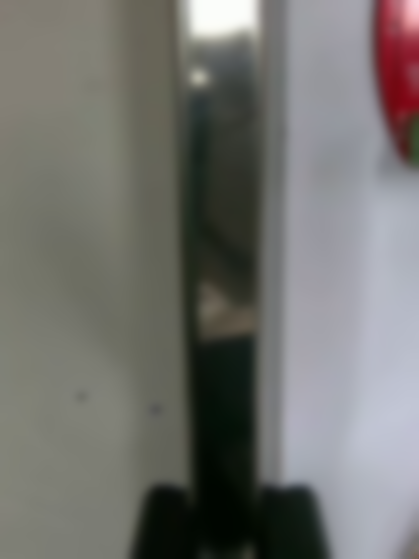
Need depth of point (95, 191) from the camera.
Approximately 0.111 metres
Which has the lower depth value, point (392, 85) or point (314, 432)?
Point (392, 85)
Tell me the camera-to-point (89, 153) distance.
Approximately 0.108 metres
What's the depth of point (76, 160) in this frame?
Approximately 0.108 metres
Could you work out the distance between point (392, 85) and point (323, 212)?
Approximately 0.032 metres
